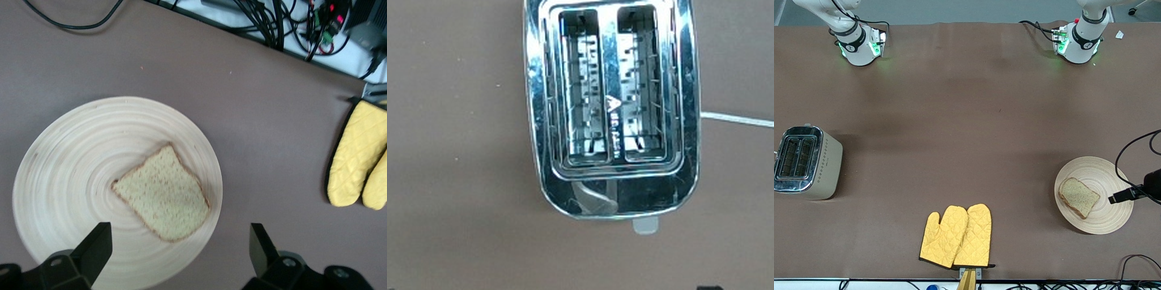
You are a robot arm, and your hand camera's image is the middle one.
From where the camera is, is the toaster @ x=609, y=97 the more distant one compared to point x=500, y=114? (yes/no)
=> no
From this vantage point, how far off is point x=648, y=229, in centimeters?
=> I'd estimate 52.2 cm.
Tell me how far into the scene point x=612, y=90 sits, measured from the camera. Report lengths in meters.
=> The depth is 0.455 m.
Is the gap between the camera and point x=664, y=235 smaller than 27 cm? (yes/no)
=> no
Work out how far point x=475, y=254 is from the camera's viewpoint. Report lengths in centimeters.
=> It's roughly 67.5 cm from the lens.
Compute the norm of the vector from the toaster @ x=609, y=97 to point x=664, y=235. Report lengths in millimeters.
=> 271 mm
